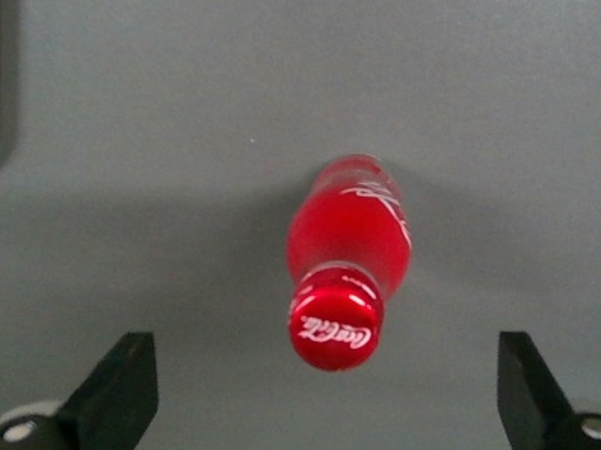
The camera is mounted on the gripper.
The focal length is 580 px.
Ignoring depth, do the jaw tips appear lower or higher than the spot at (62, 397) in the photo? higher
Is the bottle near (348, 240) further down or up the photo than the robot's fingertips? up
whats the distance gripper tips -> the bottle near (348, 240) 57 millimetres
